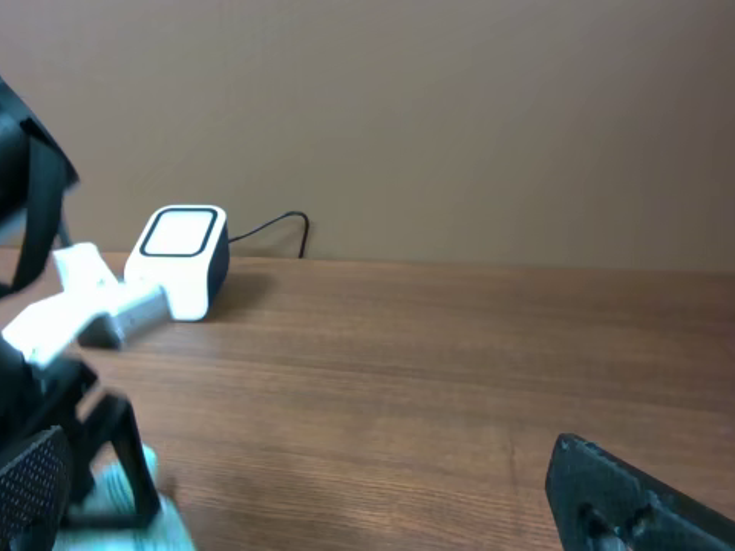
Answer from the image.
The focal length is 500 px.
Euclidean distance to the white barcode scanner at pixel (179, 254) from fingertips ... 17 inches.
